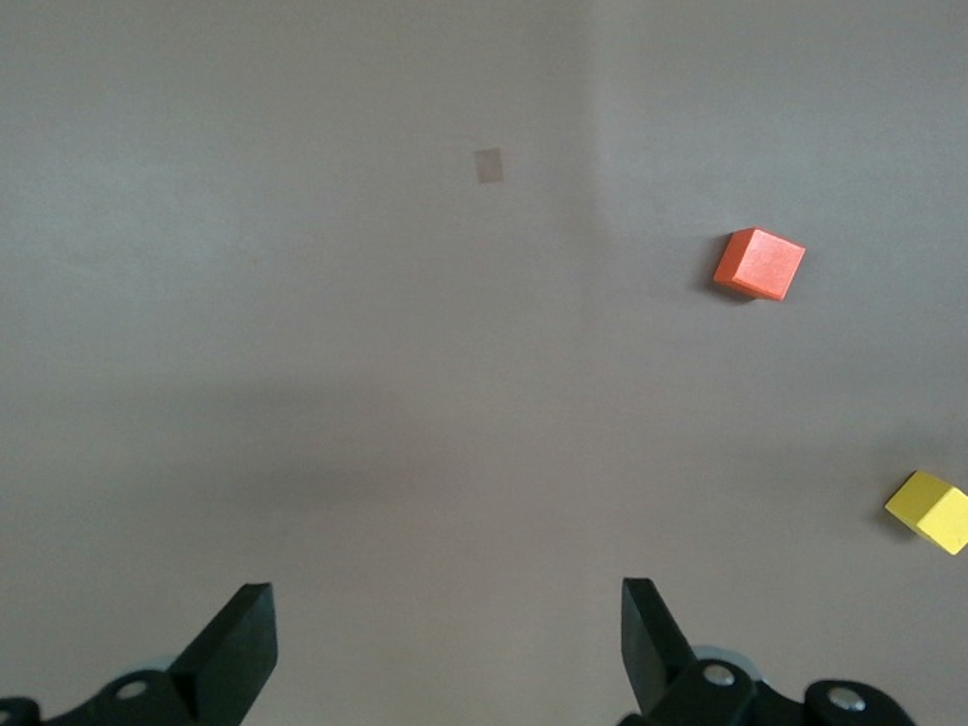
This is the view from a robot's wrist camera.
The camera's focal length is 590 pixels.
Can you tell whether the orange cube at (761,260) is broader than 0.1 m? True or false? false
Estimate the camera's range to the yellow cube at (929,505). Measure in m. 0.537
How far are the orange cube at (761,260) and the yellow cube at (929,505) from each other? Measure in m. 0.283
